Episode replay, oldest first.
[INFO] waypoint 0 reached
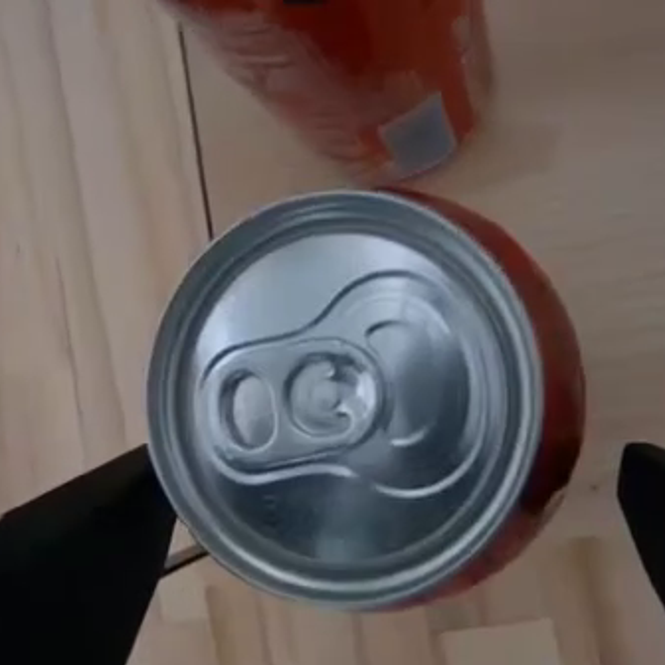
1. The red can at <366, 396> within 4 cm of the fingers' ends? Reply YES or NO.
YES
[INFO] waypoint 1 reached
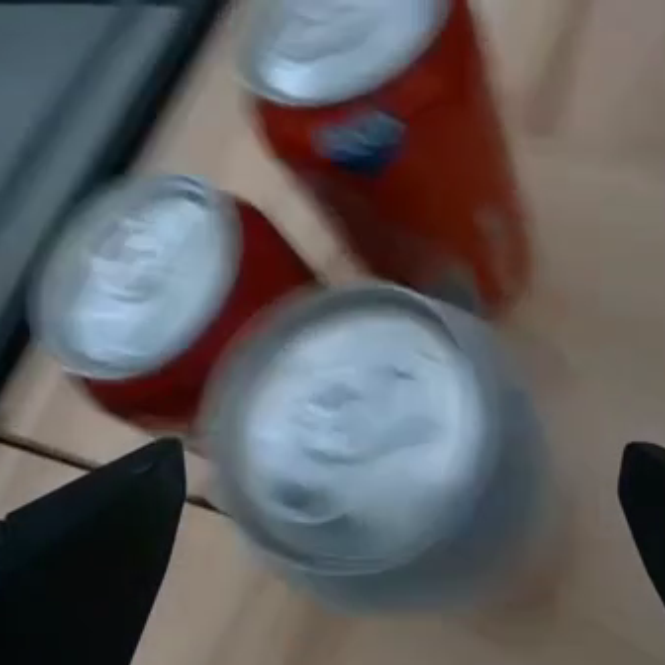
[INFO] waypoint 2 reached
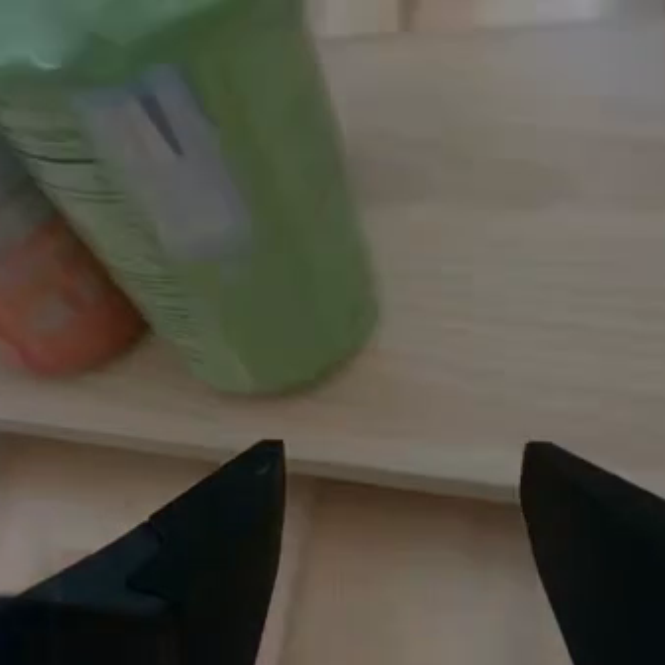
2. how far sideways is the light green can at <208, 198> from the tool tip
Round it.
left by 4 cm
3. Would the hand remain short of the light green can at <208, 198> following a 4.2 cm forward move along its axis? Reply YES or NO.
NO
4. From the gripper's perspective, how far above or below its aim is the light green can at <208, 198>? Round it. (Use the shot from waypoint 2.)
up by 4 cm
